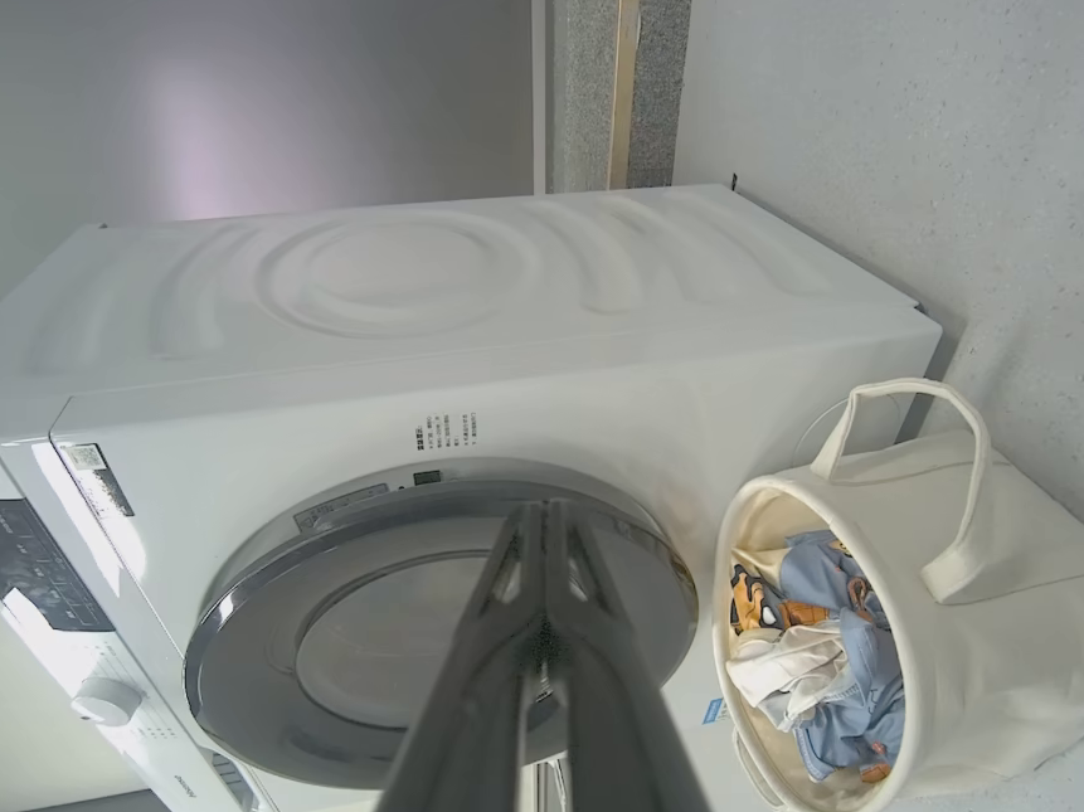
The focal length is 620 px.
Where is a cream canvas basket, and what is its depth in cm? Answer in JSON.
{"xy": [1016, 622], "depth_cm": 37.4}
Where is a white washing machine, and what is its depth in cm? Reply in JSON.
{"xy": [451, 344], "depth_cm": 48.0}
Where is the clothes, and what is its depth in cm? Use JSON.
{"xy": [827, 660], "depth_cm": 43.9}
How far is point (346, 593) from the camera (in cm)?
52.4
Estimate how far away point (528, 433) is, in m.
0.49
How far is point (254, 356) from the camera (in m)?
0.46
